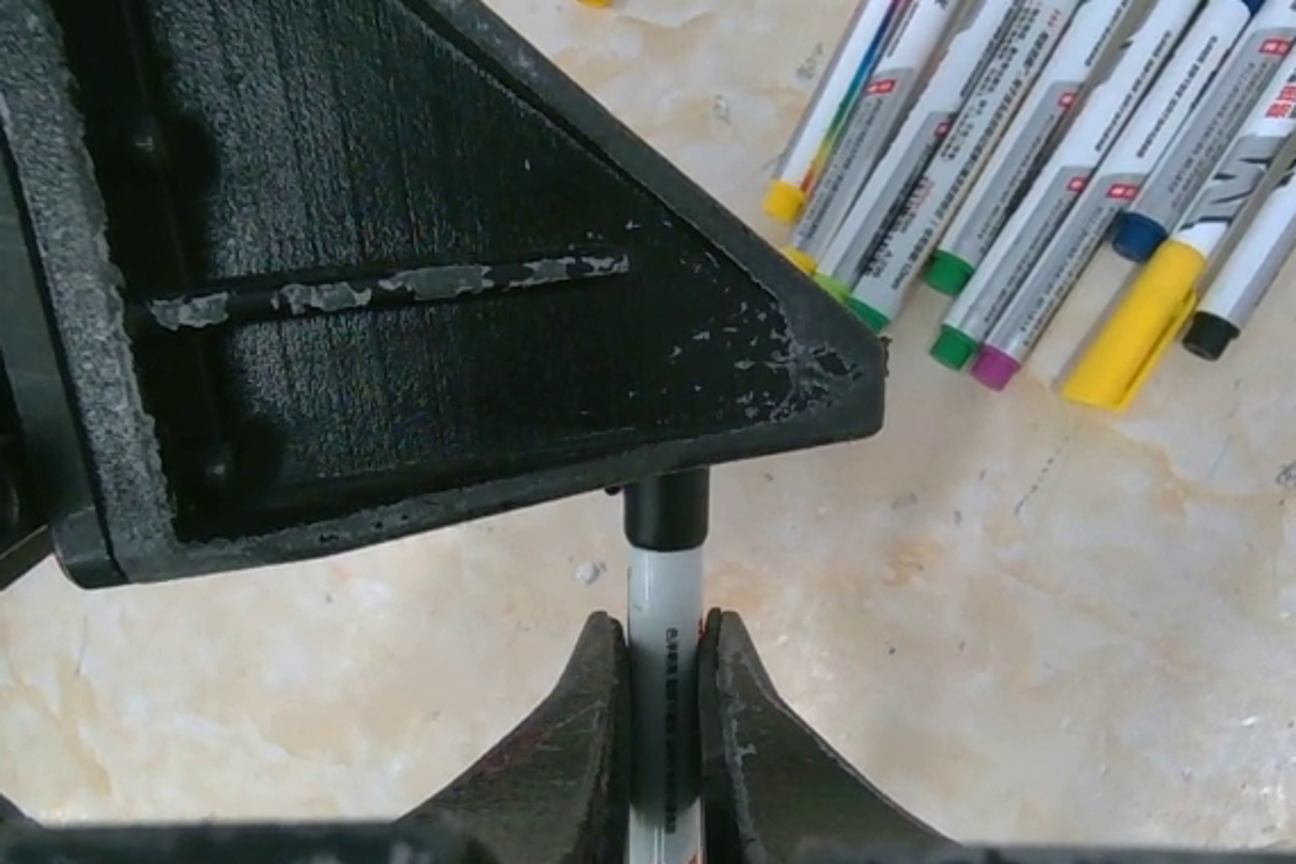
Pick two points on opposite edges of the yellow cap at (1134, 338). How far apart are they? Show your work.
True size ≈ 4.1 cm
Edges: (1089, 405), (1194, 251)
Size in pixels = √((1194 - 1089)² + (405 - 251)²) = 186 px
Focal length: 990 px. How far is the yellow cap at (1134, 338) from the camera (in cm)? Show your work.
Distance = focal length × true size / size in pixels = 990 × 4.1 / 186 = 21.8 cm
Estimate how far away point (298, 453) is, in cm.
9.6
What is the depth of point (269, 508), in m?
0.094
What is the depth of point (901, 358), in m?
0.245
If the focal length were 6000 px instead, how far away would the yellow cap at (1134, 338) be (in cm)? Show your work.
Distance = focal length × true size / size in pixels = 6000 × 4.1 / 186 = 132.3 cm
